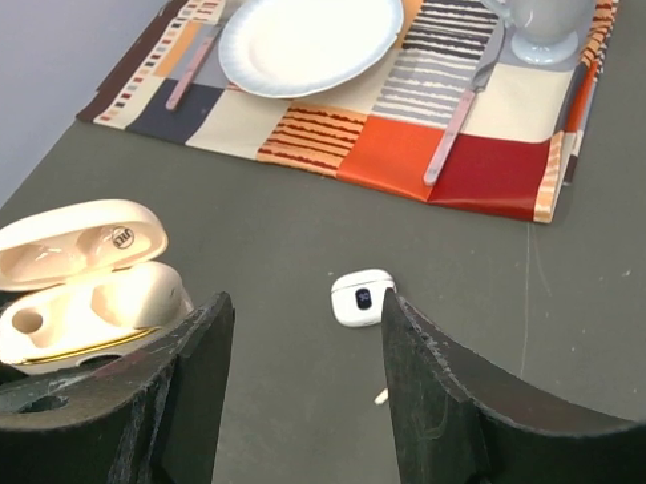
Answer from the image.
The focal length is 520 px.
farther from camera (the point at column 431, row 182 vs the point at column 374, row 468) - the point at column 431, row 182
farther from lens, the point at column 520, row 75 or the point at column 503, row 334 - the point at column 520, row 75
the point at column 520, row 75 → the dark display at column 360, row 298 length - 28.9 cm
